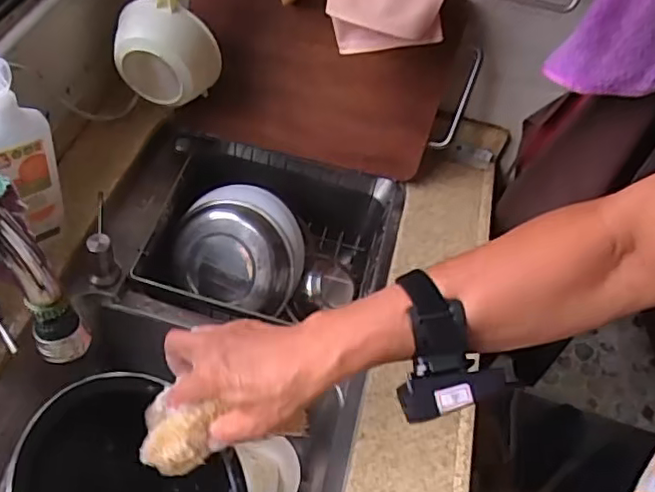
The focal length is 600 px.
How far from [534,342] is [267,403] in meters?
0.191

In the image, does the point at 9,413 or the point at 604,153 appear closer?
the point at 9,413

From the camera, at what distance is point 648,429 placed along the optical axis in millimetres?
1618

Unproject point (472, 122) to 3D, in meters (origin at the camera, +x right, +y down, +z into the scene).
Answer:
(0.195, -0.172, 0.909)

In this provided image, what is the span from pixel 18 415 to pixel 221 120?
47.5 cm

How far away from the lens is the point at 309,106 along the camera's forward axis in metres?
0.829

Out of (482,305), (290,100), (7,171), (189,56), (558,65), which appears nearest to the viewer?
(482,305)

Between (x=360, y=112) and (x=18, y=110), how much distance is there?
0.438m

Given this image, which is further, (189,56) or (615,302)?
(189,56)

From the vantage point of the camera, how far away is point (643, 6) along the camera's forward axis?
61.9 centimetres

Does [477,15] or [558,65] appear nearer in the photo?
[558,65]

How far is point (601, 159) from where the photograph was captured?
75.5cm

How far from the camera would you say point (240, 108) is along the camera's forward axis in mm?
840

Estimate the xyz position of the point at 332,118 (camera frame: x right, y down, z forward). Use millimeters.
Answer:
(0, -170, 833)

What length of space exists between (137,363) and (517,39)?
0.607 m

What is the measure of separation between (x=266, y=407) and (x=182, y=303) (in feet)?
1.037

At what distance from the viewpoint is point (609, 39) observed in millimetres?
633

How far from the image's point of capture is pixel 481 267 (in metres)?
0.435

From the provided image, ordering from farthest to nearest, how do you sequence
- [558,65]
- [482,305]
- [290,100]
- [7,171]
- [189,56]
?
[290,100]
[189,56]
[558,65]
[7,171]
[482,305]

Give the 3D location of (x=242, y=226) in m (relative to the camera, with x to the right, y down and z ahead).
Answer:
(-0.116, -0.025, 0.795)

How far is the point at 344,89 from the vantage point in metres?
0.826

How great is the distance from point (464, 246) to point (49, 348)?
58.5 centimetres

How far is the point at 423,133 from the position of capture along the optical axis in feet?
2.738
